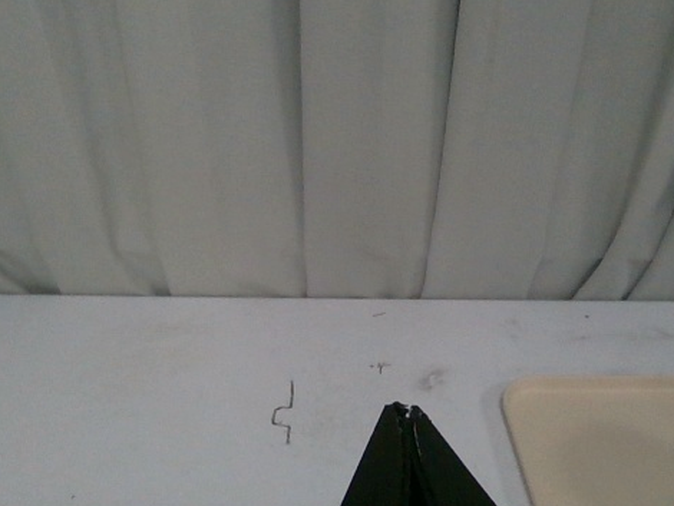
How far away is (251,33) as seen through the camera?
0.443 m

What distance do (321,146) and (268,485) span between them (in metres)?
0.271

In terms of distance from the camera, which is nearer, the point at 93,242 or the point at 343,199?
the point at 343,199

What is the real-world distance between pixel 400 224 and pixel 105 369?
0.296 m

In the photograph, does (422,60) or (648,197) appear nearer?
(422,60)

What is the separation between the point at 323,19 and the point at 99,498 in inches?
14.83

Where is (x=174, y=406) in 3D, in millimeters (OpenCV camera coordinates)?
(-133, 125, 462)

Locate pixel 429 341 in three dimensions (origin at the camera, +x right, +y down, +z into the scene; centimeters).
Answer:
(8.6, 8.3, 53.2)

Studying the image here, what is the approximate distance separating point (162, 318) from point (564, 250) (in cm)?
39.9

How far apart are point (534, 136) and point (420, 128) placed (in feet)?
0.310

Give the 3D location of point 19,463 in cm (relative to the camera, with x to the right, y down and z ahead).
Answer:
(-23.4, 15.5, 41.2)

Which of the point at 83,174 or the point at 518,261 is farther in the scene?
the point at 518,261

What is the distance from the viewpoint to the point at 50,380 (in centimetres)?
49.2

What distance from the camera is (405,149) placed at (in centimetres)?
48.8

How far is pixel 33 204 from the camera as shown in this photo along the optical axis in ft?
1.740

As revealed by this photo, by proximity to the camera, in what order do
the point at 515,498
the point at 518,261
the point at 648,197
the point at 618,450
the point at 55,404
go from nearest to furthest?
the point at 515,498, the point at 618,450, the point at 55,404, the point at 648,197, the point at 518,261

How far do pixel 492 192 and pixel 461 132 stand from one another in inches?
2.62

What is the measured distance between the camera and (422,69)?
0.451 metres

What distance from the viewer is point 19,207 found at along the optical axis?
1.780ft

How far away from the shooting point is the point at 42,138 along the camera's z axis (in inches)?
19.32

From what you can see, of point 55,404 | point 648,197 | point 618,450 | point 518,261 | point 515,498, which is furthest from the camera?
point 518,261

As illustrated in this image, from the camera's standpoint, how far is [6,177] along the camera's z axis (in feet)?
1.714

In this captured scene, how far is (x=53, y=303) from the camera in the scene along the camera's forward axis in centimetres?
59.7
